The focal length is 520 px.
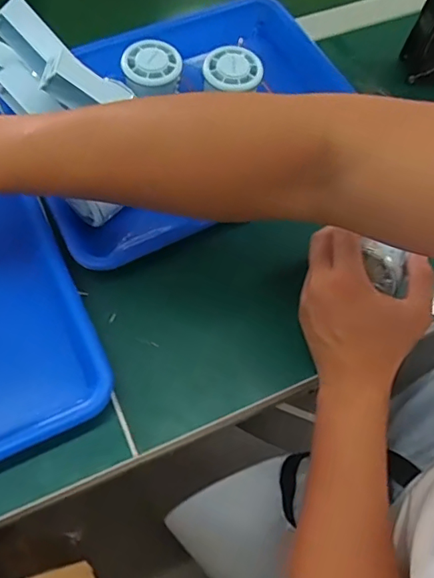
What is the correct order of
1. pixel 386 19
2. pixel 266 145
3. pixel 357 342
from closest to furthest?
1. pixel 266 145
2. pixel 357 342
3. pixel 386 19

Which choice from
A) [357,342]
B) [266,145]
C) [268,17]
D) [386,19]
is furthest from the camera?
[386,19]

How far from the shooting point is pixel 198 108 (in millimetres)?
307

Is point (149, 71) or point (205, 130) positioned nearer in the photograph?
point (205, 130)

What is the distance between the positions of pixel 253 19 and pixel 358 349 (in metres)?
0.41

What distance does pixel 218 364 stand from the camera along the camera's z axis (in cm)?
43.5

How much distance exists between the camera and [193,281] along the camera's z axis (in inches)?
17.70

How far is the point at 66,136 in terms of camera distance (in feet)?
1.02

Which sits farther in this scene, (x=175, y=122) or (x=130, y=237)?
(x=130, y=237)

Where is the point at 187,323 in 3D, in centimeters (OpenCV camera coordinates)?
(-2.6, 2.9, 44.0)

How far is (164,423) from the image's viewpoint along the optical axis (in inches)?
16.19

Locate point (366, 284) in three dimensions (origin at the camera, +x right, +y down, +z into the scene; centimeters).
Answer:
(11.0, -0.4, 39.1)

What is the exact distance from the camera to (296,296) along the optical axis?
451 millimetres

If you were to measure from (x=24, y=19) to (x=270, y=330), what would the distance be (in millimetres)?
330

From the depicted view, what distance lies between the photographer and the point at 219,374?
0.43 meters

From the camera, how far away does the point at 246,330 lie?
1.459 ft

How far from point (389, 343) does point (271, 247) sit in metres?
0.13

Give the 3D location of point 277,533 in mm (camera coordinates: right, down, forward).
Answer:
(61, 251, 541)

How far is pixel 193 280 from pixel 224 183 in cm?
15.0

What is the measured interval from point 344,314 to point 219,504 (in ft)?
0.95

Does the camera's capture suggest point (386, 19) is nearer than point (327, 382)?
No

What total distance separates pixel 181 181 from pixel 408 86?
15.61 inches

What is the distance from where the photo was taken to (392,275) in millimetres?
409
